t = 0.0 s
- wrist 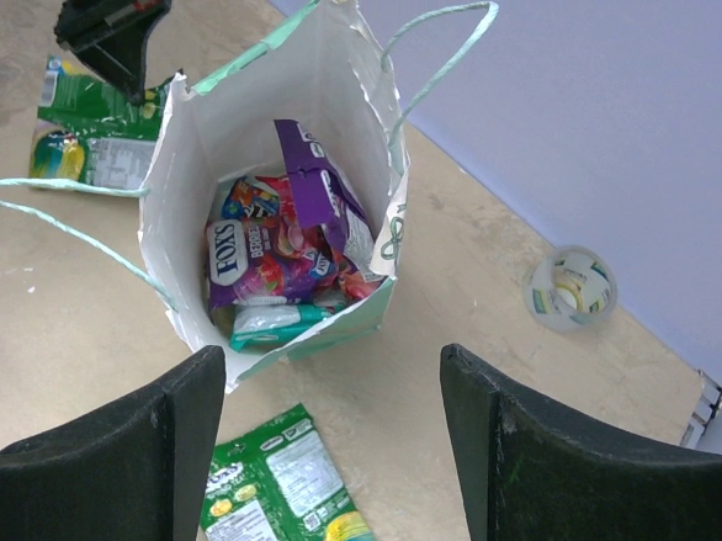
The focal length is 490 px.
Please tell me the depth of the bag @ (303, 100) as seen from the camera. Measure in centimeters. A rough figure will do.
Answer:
Roughly 40 cm.
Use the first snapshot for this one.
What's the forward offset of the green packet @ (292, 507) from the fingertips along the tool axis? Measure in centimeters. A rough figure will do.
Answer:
Roughly 4 cm.
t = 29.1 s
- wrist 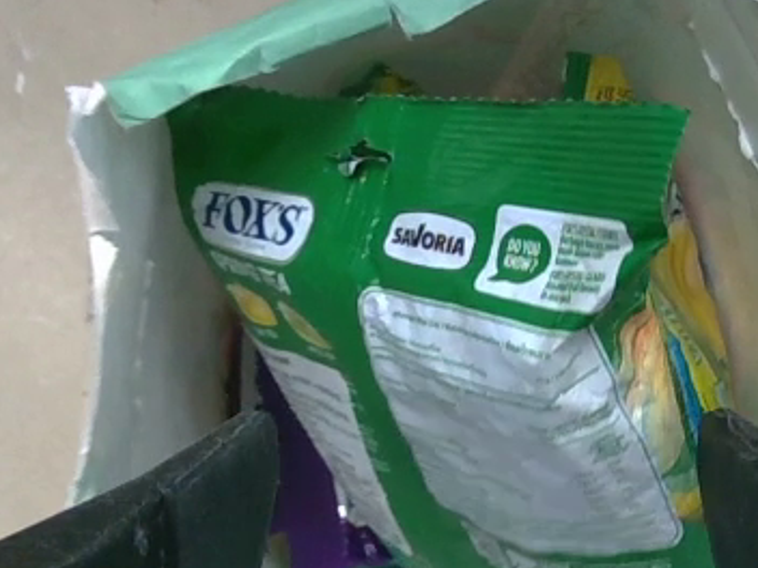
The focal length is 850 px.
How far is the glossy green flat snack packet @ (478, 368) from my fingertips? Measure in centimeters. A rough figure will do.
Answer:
Roughly 1 cm.
